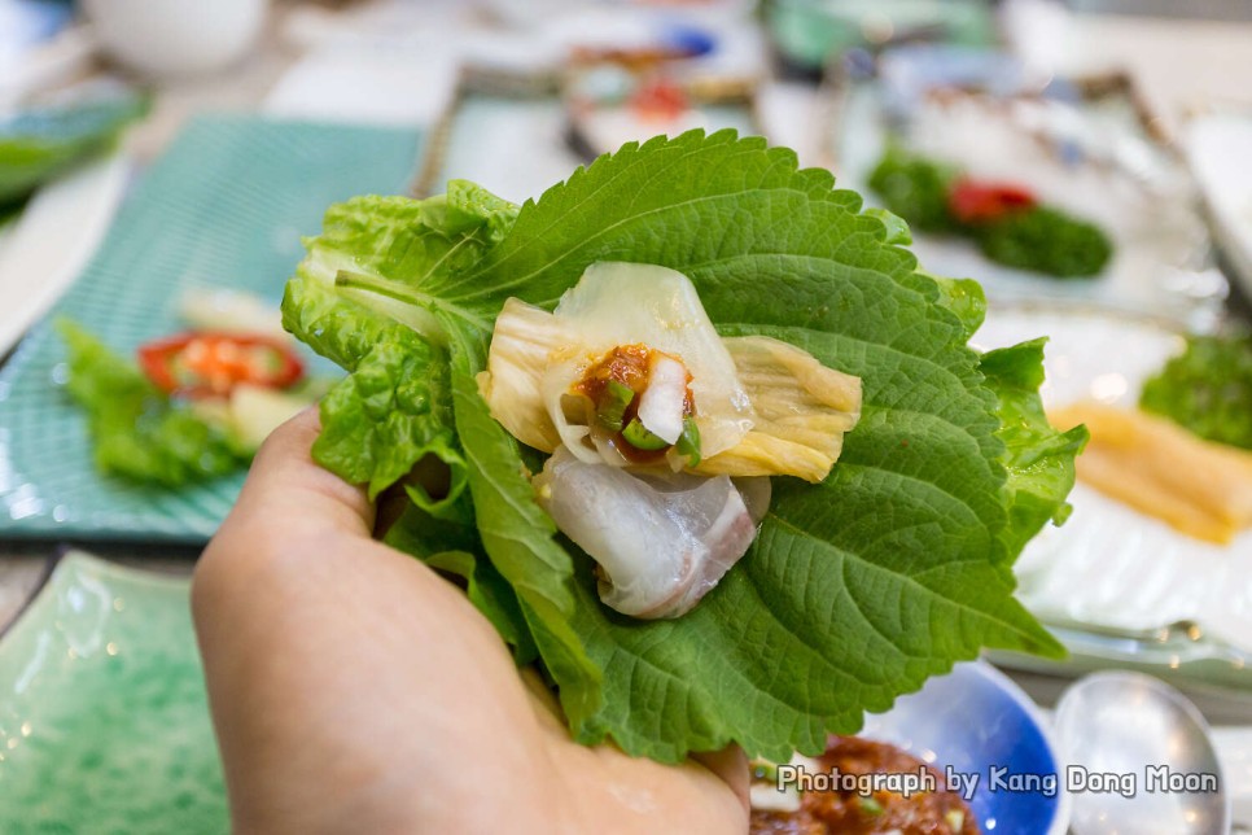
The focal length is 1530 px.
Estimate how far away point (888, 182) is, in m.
0.586
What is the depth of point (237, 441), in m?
0.411
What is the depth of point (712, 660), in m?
0.275
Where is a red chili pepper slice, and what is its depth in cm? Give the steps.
Position in the image: (218, 363)
Edge pixels: (139, 362), (303, 364)
Span in the image = sqrt((303 - 139)^2 + (364 - 362)^2) = 164 px
Real span: about 4.8 cm
Depth = focal length * real span / span in the image = 1530 * 4.8 / 164 = 44.8 cm
